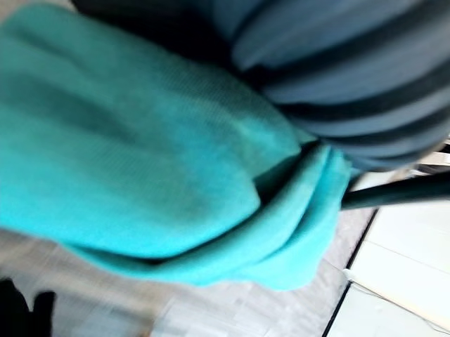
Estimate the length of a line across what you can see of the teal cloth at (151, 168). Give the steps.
Real size ≈ 6.9 cm
Endpoints: (112, 270), (193, 61)
Size in pixels = √((193 - 112)² + (270 - 61)²) = 224 px
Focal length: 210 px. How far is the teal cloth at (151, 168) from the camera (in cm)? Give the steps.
Depth = focal length × real size / size in pixels = 210 × 6.9 / 224 = 6.5 cm
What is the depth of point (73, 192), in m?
0.055
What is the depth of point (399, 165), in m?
0.092
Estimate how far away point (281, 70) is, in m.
0.064
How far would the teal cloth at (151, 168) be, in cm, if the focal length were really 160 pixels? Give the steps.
Depth = focal length × real size / size in pixels = 160 × 6.9 / 224 = 4.9 cm
